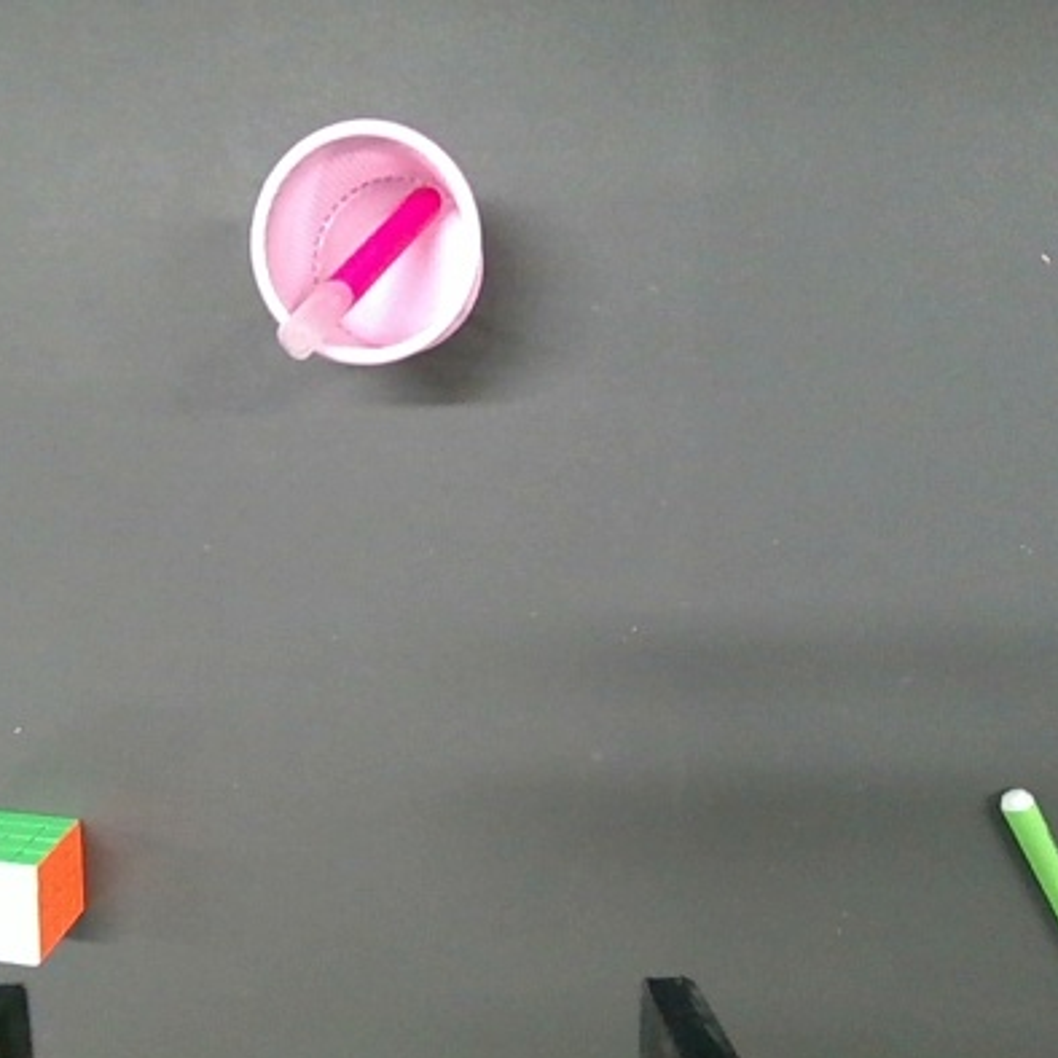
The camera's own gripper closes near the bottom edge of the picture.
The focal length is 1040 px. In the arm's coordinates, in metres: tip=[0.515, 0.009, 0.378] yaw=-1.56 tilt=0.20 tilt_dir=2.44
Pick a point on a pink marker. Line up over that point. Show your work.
Pink marker: at (328, 302)
Where the gripper would land: (483, 600)
Error right in the picture ≈ -0.060 m
Error up in the picture ≈ 0.141 m
Picture right, in the arm's axes = (cos(yaw), sin(yaw)) = (cos(-1.56), sin(-1.56)) = (0.011, -1.000)
Picture up, in the arm's axes = (-sin(yaw), cos(yaw)) = (1.000, 0.011)
Move = error right × picture right + error up × picture up = -0.060 × (0.011, -1.000) + 0.141 × (1.000, 0.011) = (0.140, 0.062) m
New position = tip + move = (0.515, 0.009) + (0.140, 0.062) = (0.655, 0.071) m
Length of the move = √(0.140² + 0.062²) = 0.153 m
Already lined up (within 0.02 m)? 0.153 ≥ 0.02, so no
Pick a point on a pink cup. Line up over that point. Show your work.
Pink cup: at (347, 175)
Where the gripper would land: (483, 600)
Error right in the picture ≈ -0.052 m
Error up in the picture ≈ 0.192 m
Picture right, in the arm's axes = (cos(yaw), sin(yaw)) = (cos(-1.56), sin(-1.56)) = (0.011, -1.000)
Picture up, in the arm's axes = (-sin(yaw), cos(yaw)) = (1.000, 0.011)
Move = error right × picture right + error up × picture up = -0.052 × (0.011, -1.000) + 0.192 × (1.000, 0.011) = (0.191, 0.054) m
New position = tip + move = (0.515, 0.009) + (0.191, 0.054) = (0.706, 0.063) m
Length of the move = √(0.191² + 0.054²) = 0.198 m
Already lined up (within 0.02 m)? 0.198 ≥ 0.02, so no
